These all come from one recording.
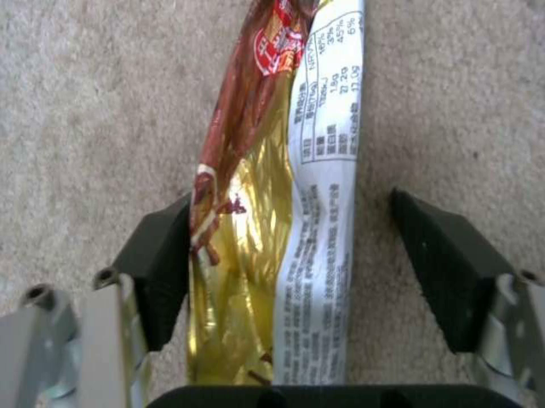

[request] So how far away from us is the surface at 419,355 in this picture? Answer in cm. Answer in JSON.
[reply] {"answer_cm": 12.0}
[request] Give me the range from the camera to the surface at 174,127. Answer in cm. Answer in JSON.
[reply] {"answer_cm": 13.5}
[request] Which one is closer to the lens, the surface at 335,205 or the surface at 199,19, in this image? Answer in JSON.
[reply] {"answer": "surface at 335,205"}
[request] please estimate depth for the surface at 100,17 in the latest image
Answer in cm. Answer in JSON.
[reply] {"answer_cm": 13.9}
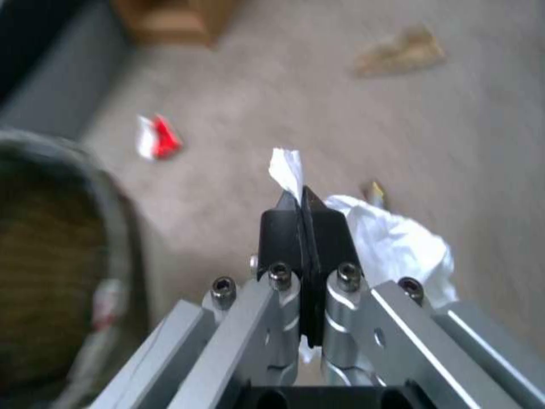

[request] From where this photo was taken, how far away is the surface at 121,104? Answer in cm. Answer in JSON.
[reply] {"answer_cm": 104.1}
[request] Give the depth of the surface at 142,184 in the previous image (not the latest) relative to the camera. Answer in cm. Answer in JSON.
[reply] {"answer_cm": 13.6}
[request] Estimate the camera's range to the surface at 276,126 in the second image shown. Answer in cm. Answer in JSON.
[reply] {"answer_cm": 84.4}
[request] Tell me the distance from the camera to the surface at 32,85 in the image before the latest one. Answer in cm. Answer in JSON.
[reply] {"answer_cm": 14.7}
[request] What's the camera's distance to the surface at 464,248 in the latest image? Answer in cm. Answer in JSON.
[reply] {"answer_cm": 54.7}
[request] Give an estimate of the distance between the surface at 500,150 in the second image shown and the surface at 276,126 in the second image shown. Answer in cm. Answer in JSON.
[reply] {"answer_cm": 56.5}
